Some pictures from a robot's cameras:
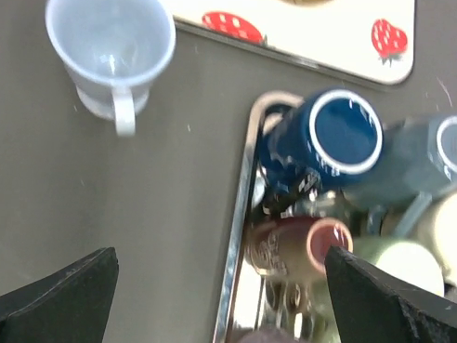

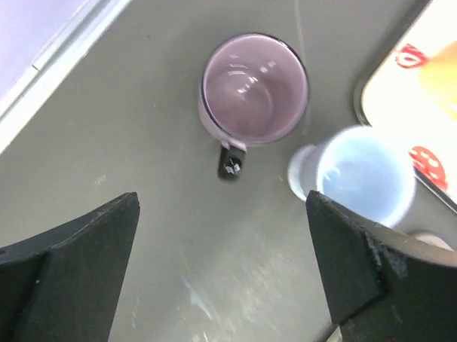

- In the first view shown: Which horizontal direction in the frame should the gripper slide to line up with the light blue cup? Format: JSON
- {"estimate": "left"}
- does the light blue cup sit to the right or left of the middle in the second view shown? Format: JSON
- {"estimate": "right"}
